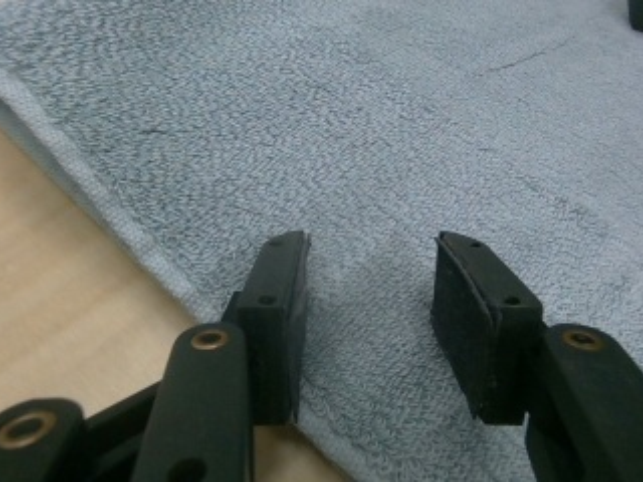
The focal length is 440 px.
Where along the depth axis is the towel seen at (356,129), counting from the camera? 14.3 centimeters
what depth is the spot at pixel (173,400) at 5.6 centimeters
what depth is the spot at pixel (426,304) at 10.6 centimeters
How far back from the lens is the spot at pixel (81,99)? 11.2 centimeters
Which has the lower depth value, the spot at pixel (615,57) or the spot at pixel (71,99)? The spot at pixel (71,99)
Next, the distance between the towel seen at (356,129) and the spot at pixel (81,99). 7.9 centimeters
